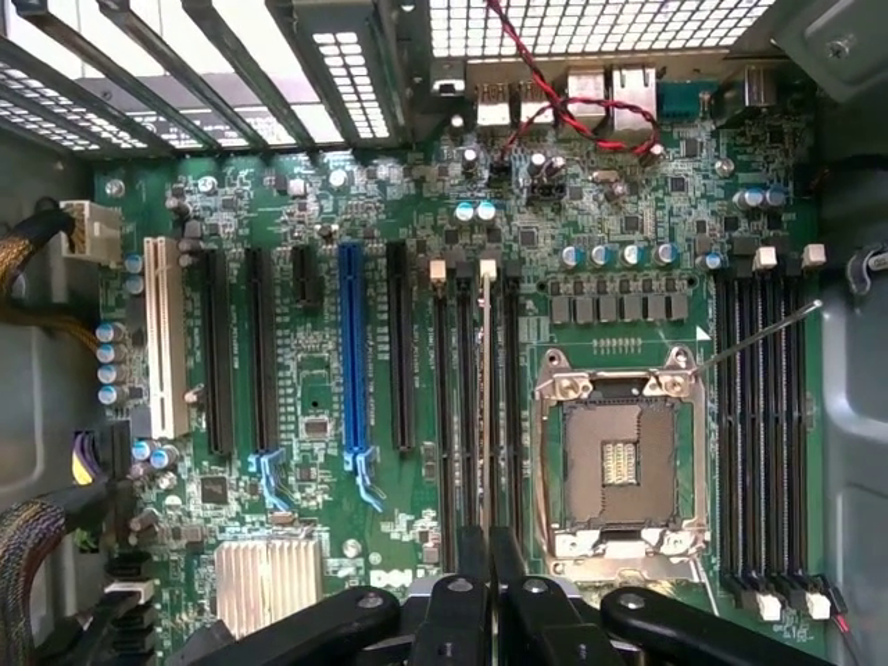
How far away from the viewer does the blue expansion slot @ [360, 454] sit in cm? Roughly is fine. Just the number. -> 23
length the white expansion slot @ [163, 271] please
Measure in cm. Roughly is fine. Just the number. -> 8
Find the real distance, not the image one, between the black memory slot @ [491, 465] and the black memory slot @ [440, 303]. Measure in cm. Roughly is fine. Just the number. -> 8
